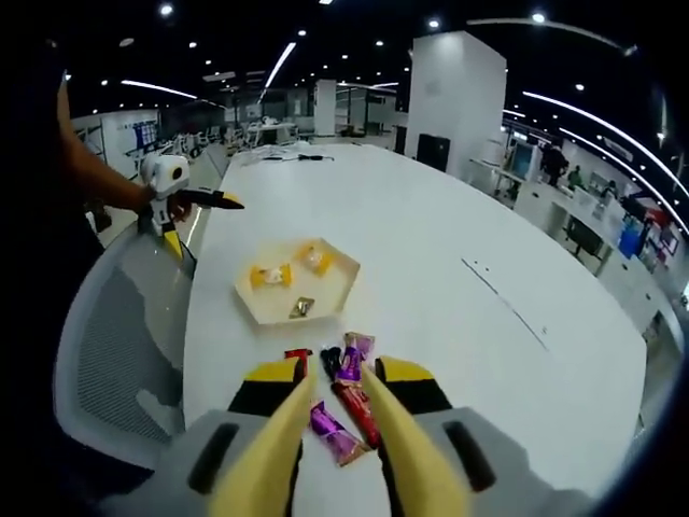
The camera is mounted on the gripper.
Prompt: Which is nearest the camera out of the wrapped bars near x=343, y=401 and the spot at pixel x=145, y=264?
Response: the wrapped bars near x=343, y=401

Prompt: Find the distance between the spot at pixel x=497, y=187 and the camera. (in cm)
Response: about 264.5 centimetres

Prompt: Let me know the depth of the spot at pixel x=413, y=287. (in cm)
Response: about 40.1 centimetres

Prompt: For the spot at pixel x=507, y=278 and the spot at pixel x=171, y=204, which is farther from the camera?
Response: the spot at pixel x=507, y=278

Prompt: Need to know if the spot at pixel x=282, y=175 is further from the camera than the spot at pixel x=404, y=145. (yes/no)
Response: no

